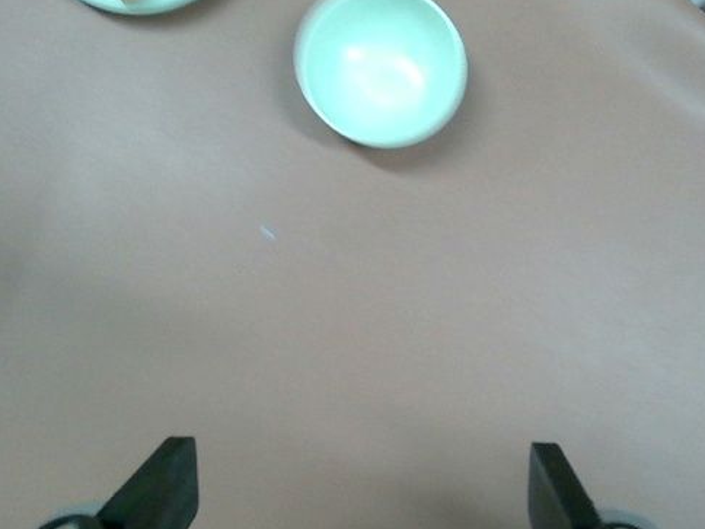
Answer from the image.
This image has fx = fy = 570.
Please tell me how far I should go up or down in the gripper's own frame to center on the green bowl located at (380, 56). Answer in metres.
up: 0.211m
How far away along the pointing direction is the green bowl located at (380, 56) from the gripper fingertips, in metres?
~0.355m
